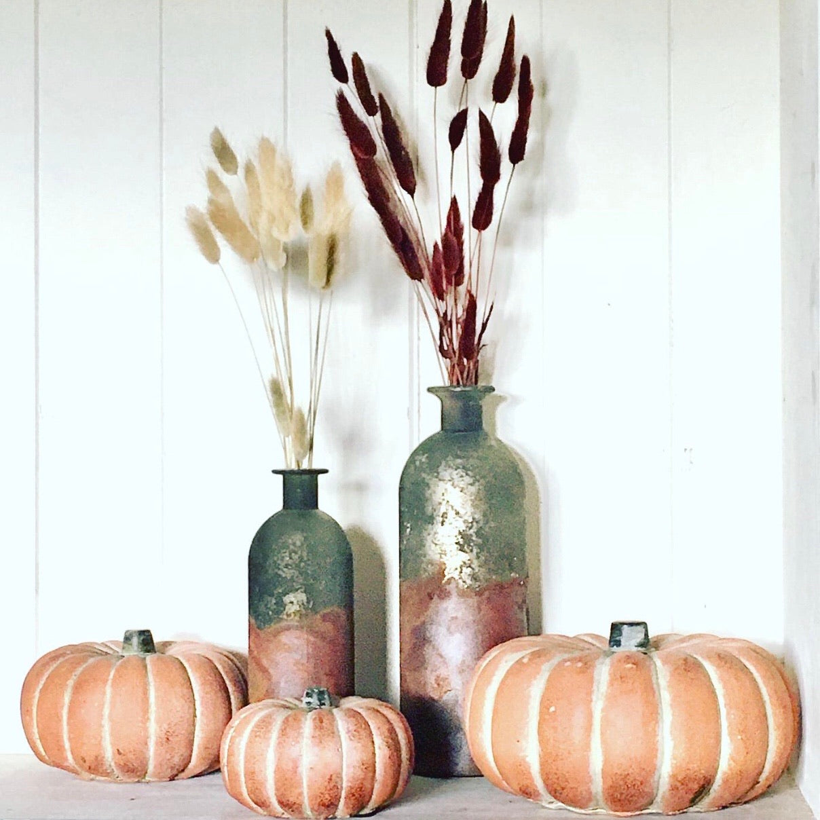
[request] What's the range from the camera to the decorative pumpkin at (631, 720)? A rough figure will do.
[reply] 43 inches
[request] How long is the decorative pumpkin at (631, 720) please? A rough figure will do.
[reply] 8 inches
